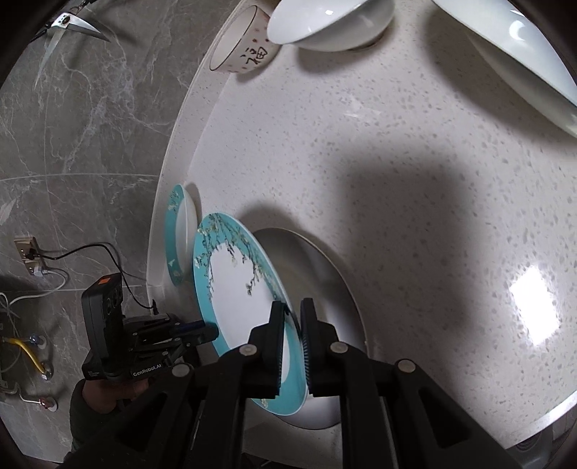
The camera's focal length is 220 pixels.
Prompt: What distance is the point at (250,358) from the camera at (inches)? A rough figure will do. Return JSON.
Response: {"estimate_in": 3}

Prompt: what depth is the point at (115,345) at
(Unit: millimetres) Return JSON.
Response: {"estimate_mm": 189}

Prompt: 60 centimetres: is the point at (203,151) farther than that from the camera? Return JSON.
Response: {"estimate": false}

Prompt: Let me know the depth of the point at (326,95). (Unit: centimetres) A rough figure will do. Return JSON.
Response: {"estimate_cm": 17}

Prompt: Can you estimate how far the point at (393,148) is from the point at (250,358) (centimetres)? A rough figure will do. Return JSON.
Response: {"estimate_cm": 15}

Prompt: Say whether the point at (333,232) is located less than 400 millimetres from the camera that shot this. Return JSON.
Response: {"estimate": true}

